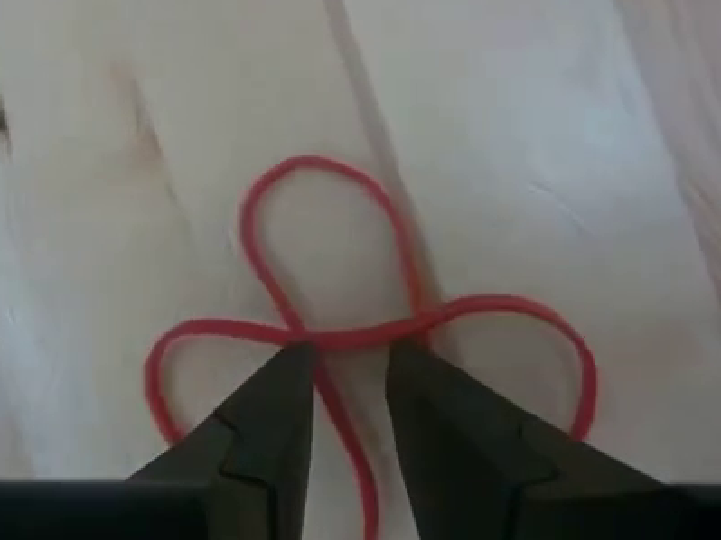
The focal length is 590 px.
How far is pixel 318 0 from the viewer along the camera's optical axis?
0.099 metres

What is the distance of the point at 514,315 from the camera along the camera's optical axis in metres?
0.099

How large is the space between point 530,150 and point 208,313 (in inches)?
2.43

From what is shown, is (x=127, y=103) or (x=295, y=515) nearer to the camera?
(x=295, y=515)

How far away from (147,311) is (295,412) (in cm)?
4.6

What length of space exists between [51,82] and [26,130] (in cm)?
1.1

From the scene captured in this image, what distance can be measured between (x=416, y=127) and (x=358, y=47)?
17mm

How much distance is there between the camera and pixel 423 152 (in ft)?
0.325

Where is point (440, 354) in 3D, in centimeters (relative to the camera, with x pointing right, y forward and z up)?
(1.3, 10.1, -1.4)

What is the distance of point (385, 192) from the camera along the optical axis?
10.0cm

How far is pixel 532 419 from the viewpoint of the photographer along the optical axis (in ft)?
0.250

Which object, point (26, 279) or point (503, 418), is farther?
point (26, 279)

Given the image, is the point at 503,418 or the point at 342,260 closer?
the point at 503,418

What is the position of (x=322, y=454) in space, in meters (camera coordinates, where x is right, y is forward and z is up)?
(-0.007, 0.104, -0.033)

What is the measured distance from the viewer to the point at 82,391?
0.109 metres

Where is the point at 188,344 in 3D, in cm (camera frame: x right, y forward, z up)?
(-3.2, 10.6, -1.4)

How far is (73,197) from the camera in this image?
0.107m

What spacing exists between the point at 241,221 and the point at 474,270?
4.1cm

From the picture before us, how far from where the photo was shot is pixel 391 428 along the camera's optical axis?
10.3cm

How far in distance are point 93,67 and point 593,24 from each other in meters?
0.087

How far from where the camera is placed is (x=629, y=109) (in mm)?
95
